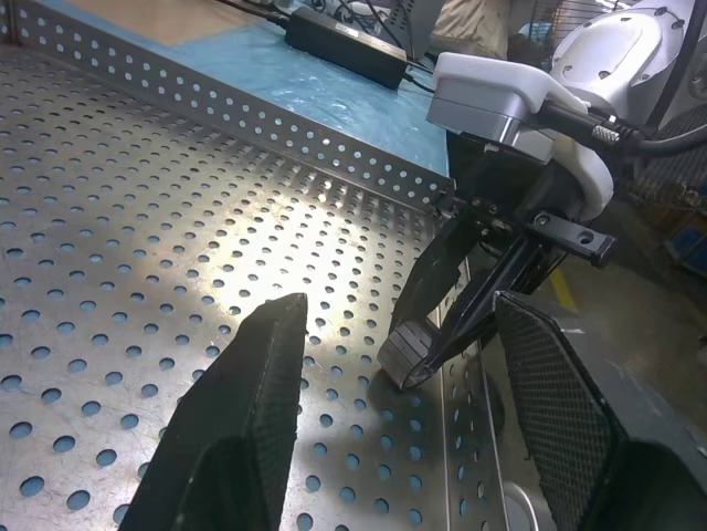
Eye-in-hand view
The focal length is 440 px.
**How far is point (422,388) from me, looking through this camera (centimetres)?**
About 22.9 centimetres.

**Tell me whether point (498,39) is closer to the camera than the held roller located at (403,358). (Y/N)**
N.

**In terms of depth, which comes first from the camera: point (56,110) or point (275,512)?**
Point (275,512).

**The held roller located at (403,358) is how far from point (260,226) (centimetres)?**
About 13.3 centimetres.

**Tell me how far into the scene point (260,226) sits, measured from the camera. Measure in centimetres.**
About 28.6 centimetres.

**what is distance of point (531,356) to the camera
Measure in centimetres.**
About 8.6 centimetres.

